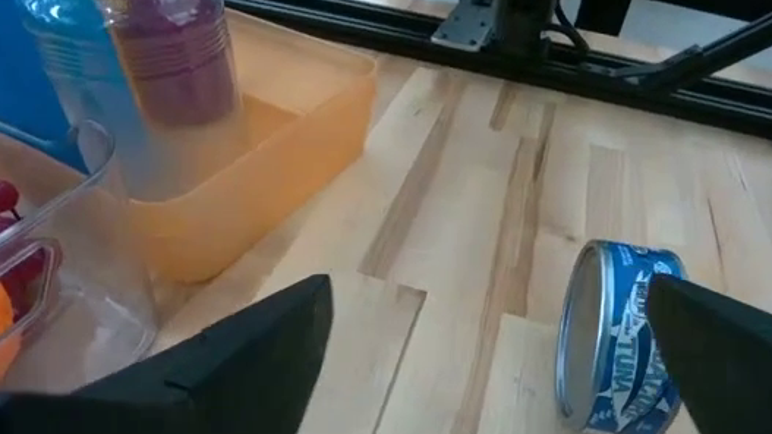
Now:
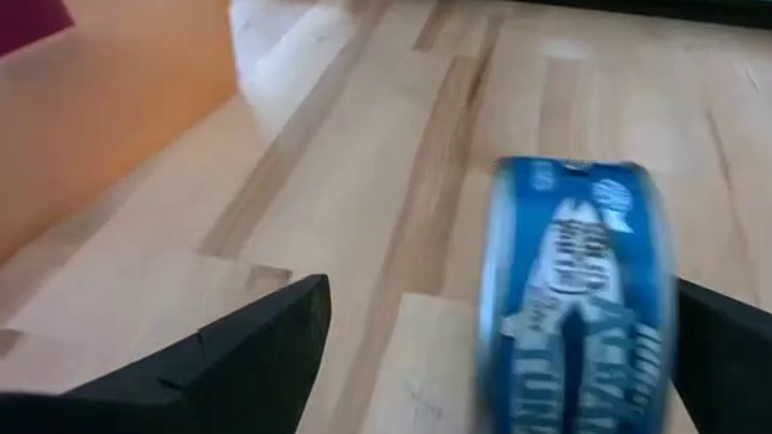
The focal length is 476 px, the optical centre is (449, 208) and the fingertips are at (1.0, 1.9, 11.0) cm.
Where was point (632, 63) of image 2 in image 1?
[653, 153]
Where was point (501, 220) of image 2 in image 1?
[606, 280]
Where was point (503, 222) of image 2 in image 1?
[607, 281]
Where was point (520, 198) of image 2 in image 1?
[616, 268]
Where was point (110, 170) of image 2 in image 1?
[292, 205]
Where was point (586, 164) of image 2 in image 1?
[645, 250]
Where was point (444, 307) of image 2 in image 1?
[529, 325]
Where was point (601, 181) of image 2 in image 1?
[657, 263]
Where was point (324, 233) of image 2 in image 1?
[443, 266]
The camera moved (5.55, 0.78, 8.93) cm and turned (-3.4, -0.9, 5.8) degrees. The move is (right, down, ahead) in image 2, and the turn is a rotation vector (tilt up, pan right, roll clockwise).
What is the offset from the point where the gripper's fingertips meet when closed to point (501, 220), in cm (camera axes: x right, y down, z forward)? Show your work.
Same point in image 1: (606, 280)
Lens distortion: small
Corrected for the turn = (606, 280) rotated by (3.4, 0.9, -5.8) degrees = (618, 235)
Parallax in x = 618 - 501 = 117 px
Pixels from centre = 618 - 449 = 169 px
Depth = (focal length * move right - pixels from centre * move ahead) / parallax = (476 * 5.55 - 169 * 8.93) / 117 = (2641.8 - 1509.17) / 117 = 1132.63 / 117 = 9.7 cm
Right of the camera = (x - centre x) * depth / focal length = (501 - 449) * 9.7 / 476 = 1.1 cm
Down from the camera = (y - centre y) * depth / focal length = (220 - 208) * 9.7 / 476 = 0.2 cm
From the fingertips = (right, down, depth) - fingertips = (1.1, 0.2, 9.7) - (1.0, 1.9, 11.0) = (0.1, -1.7, -1.3) cm
Is that point where the fingertips would close? no
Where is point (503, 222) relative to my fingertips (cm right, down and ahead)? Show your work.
Same point in image 1: (607, 281)
Lens distortion: small
Corrected for the turn = (607, 281) rotated by (3.4, 0.9, -5.8) degrees = (619, 236)
Parallax in x = 619 - 503 = 116 px
Pixels from centre = 619 - 449 = 170 px
Depth = (focal length * move right - pixels from centre * move ahead) / parallax = (476 * 5.55 - 170 * 8.93) / 116 = (2641.8 - 1518.1) / 116 = 1123.7 / 116 = 9.7 cm
Right of the camera = (x - centre x) * depth / focal length = (503 - 449) * 9.7 / 476 = 1.1 cm
Down from the camera = (y - centre y) * depth / focal length = (222 - 208) * 9.7 / 476 = 0.3 cm
From the fingertips = (right, down, depth) - fingertips = (1.1, 0.3, 9.7) - (1.0, 1.9, 11.0) = (0.1, -1.6, -1.3) cm
Is that point where the fingertips would close? no
